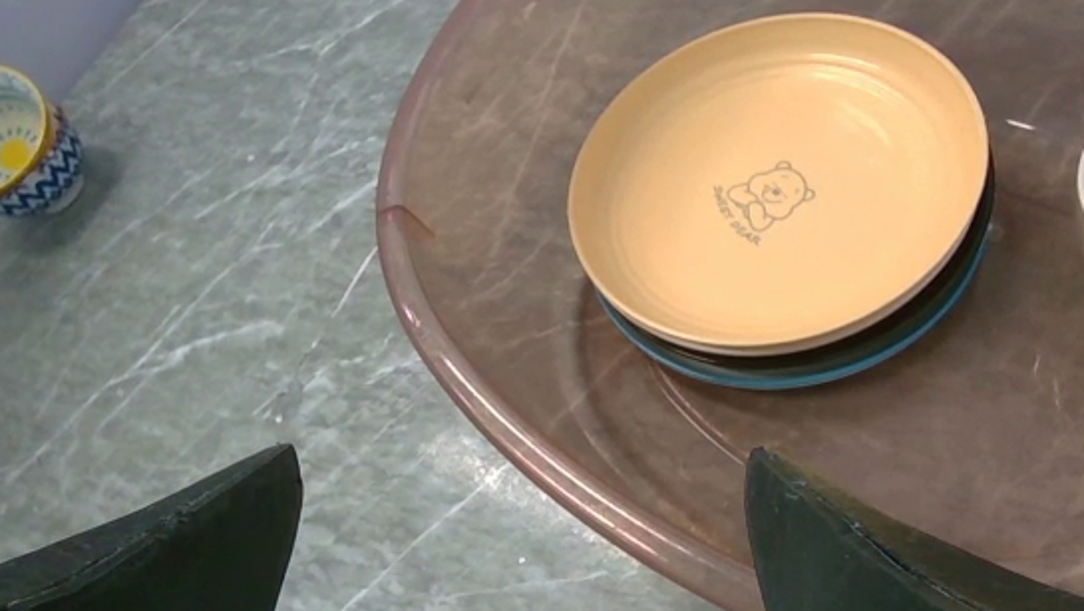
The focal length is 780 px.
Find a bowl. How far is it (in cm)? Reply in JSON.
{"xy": [772, 190], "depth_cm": 40.1}
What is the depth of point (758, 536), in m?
0.142
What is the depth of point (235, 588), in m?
0.120
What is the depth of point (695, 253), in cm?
40.0
